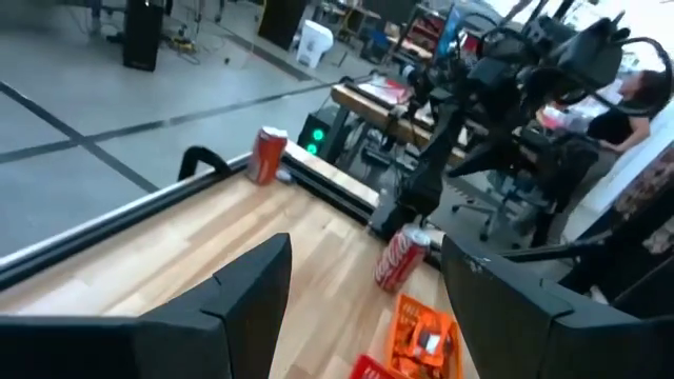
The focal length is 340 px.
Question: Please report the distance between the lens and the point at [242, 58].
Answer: 4484 millimeters

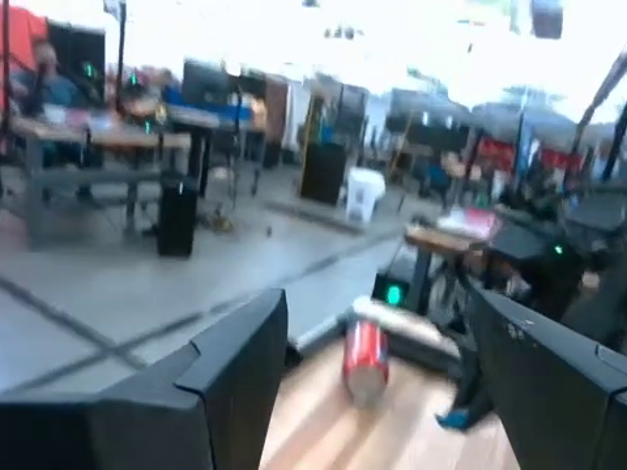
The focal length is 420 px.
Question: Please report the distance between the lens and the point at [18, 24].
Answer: 3992 millimeters

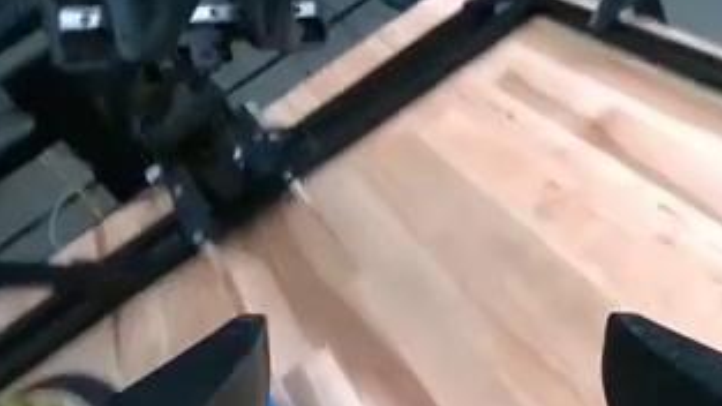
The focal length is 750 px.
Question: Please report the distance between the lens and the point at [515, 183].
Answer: 617 millimeters

